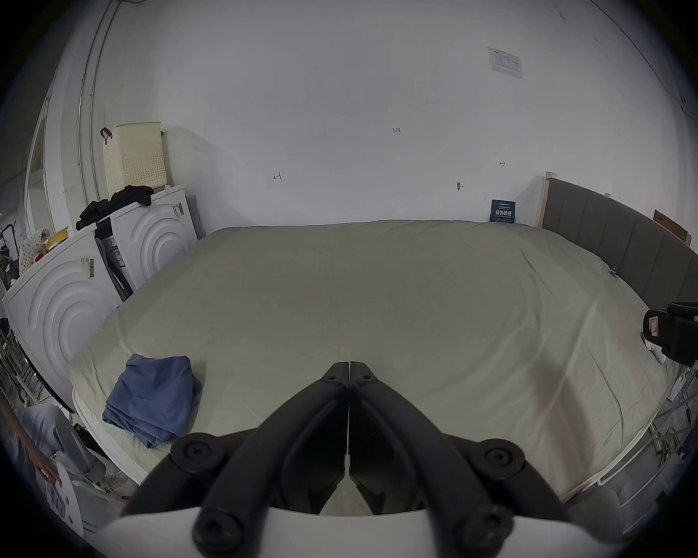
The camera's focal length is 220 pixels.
Pixel (x=381, y=310) sits 48 centimetres from the camera.
Relative to the camera, pixel (x=480, y=149) sits at a depth of 88 centimetres.
The z-distance from the camera to pixel (x=523, y=154) is 83 centimetres.
Of pixel (x=474, y=264) and pixel (x=358, y=187), nearest the camera position is pixel (x=474, y=264).
The distance from the camera to pixel (x=440, y=400) comes out to 28 centimetres.
A string stretched from pixel (x=523, y=154) to pixel (x=440, y=400) would measure 135 centimetres.
Measured in 3D, the distance from pixel (x=381, y=310) to pixel (x=358, y=187) is 80 centimetres.
